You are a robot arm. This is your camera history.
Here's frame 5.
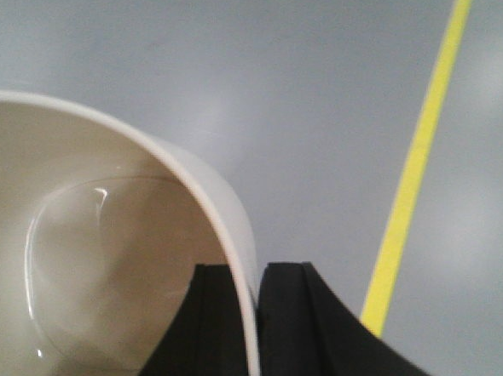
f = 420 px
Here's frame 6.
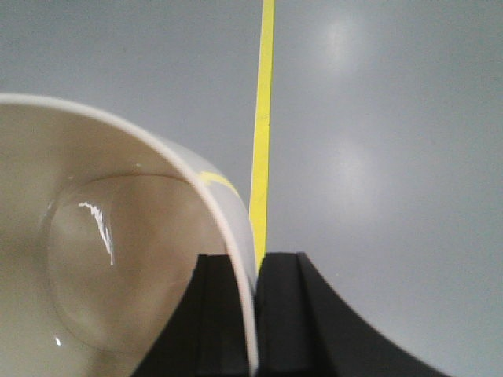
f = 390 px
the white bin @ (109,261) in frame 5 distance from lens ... 18.7cm
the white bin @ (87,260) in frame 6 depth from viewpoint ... 19.2cm
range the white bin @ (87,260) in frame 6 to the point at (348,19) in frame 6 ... 197.8cm
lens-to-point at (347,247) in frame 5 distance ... 120.7cm
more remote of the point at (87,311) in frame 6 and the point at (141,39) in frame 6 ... The point at (141,39) in frame 6
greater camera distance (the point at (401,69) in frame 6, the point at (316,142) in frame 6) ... The point at (401,69) in frame 6
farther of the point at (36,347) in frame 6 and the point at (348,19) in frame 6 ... The point at (348,19) in frame 6
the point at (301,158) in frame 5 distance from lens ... 131.3cm
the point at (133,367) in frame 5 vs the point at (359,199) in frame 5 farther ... The point at (359,199) in frame 5
